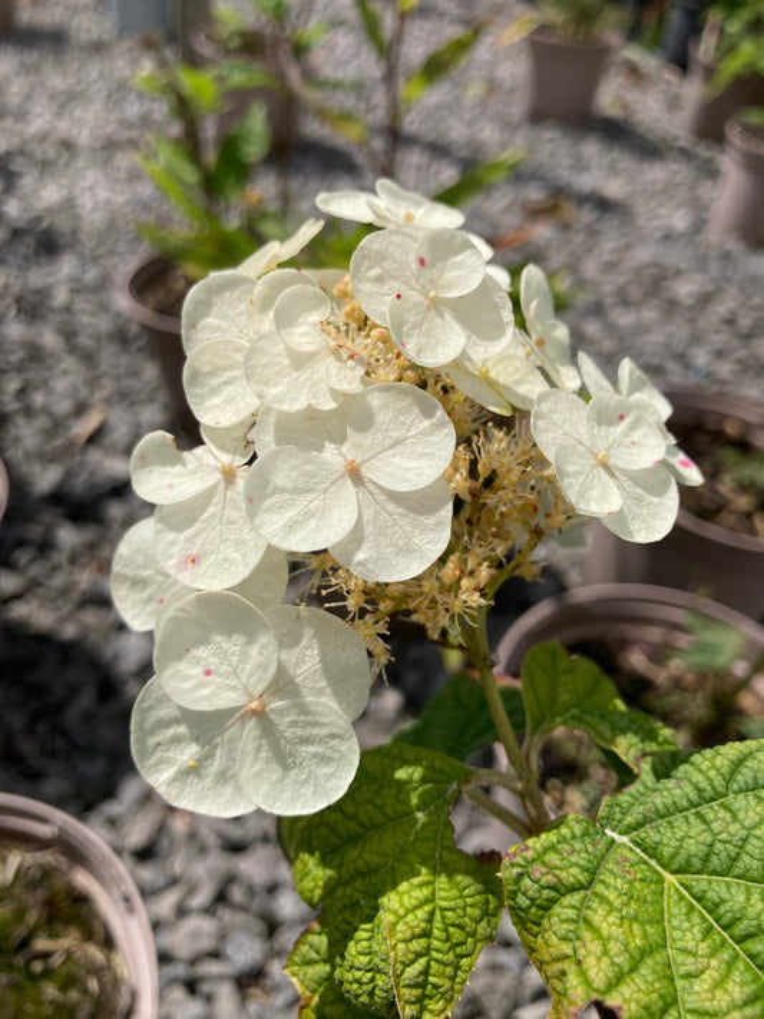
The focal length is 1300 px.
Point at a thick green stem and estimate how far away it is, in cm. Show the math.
Location: (503, 725)
Opposite edges: (472, 628), (541, 829)
Size in pixels = sqrt((541 - 472)^2 + (829 - 628)^2) = 213 px
Actual size: about 4.7 cm
Distance from the camera = focal length * actual size / size in pixels = 1300 * 4.7 / 213 = 28.7 cm
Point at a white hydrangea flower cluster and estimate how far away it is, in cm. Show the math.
Location: (353, 489)
Opposite edges: (142, 773), (529, 265)
Size in pixels = sqrt((529 - 142)^2 + (773 - 265)^2) = 639 px
Actual size: about 12.5 cm
Distance from the camera = focal length * actual size / size in pixels = 1300 * 12.5 / 639 = 25.4 cm
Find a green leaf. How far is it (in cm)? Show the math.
Location: (585, 704)
Opposite edges: (522, 665), (667, 748)
Size in pixels = sqrt((667 - 522)^2 + (748 - 665)^2) = 167 px
Actual size: about 4.0 cm
Distance from the camera = focal length * actual size / size in pixels = 1300 * 4.0 / 167 = 31.1 cm
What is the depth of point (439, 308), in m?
0.26
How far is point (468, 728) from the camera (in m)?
0.33
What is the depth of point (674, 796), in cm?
26.2
